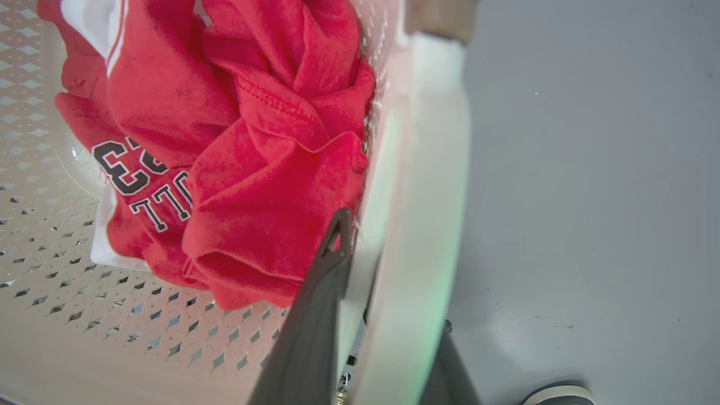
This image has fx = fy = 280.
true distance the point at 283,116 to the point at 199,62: 2.1 inches.
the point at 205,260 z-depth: 5.4 inches.
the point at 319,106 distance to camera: 5.7 inches.
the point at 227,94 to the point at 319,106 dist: 2.0 inches.
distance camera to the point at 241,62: 5.8 inches.
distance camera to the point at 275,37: 5.5 inches.
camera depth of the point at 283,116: 5.3 inches.
